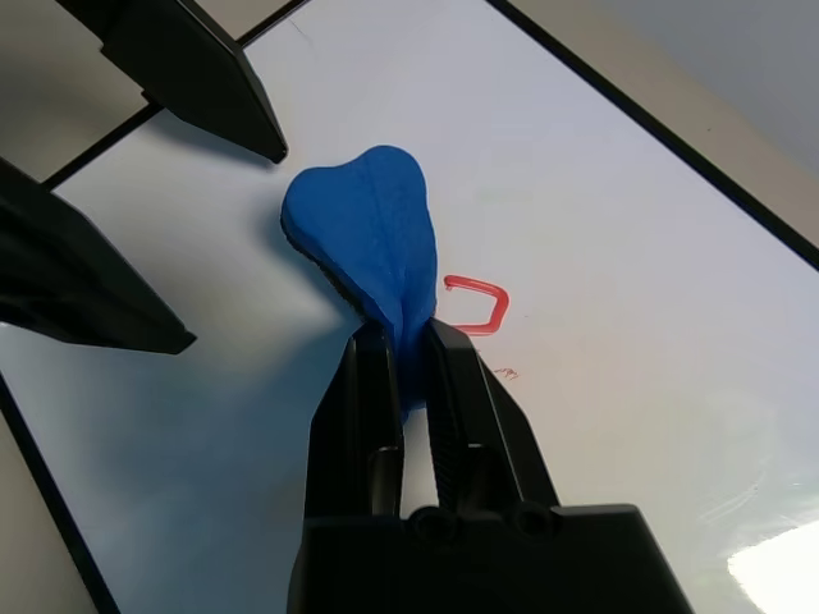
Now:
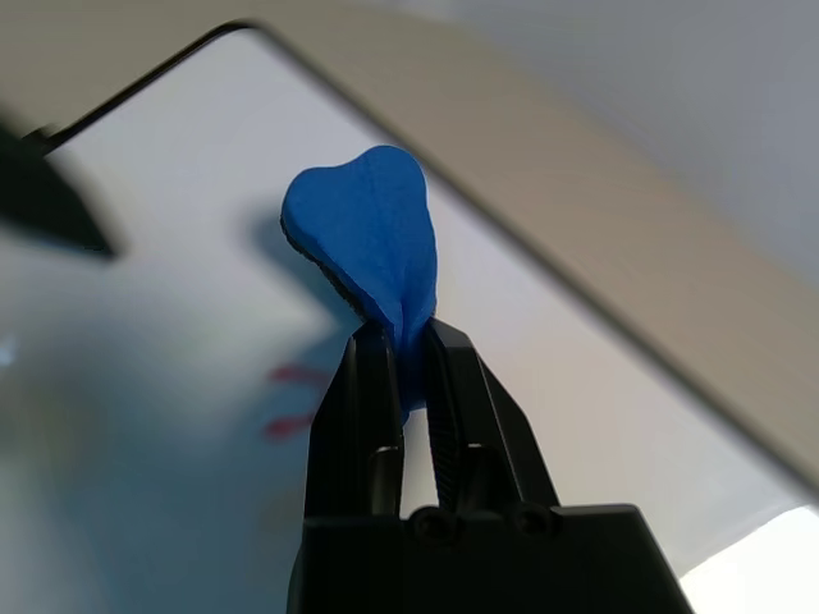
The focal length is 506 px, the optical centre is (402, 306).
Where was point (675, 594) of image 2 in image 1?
on the gripper
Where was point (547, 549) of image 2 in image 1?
on the gripper
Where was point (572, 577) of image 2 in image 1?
on the gripper
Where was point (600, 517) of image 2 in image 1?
on the gripper
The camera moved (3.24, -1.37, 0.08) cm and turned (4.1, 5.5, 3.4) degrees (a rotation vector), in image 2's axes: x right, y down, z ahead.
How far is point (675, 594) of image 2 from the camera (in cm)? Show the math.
Match in image 1: it moves with the camera, so can't triangulate
Depth by eye ≈ 6.4 cm
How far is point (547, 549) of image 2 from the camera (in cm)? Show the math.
Match in image 1: it moves with the camera, so can't triangulate
Depth by eye ≈ 6.7 cm
